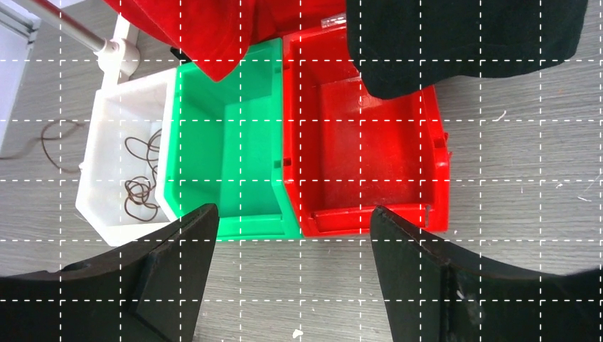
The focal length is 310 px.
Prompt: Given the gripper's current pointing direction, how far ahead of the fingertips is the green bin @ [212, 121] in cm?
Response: 19.4

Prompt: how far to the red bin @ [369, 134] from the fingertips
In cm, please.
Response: 18.5

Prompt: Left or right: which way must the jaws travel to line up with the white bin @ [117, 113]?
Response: left

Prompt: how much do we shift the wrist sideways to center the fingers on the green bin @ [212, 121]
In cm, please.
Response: 9.4 to the left

